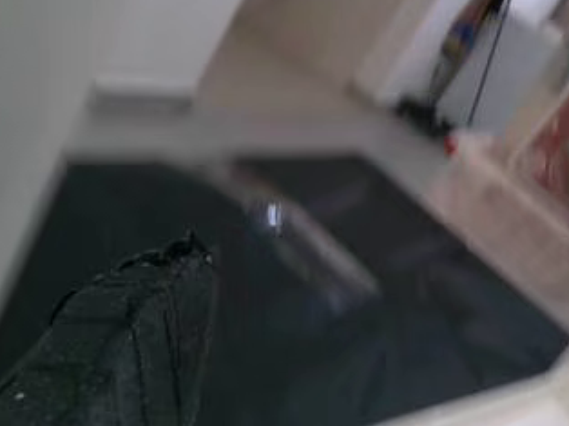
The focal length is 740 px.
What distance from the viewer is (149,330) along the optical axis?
81 mm

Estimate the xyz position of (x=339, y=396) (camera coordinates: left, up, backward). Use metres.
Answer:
(-0.027, -0.084, -0.344)

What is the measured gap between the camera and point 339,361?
371 millimetres

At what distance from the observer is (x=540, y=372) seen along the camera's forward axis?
0.461 meters

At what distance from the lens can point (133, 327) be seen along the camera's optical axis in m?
0.077

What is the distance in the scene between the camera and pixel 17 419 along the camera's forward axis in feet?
0.220

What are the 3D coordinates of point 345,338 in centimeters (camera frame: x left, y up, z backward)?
(-3.3, -6.6, -39.2)

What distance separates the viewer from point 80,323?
0.078m

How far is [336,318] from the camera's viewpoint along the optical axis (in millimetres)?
406

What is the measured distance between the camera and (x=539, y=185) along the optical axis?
0.871 metres

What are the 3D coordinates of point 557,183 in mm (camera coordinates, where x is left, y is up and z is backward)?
(-331, 35, -859)

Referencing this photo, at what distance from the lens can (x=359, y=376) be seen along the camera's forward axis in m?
0.366
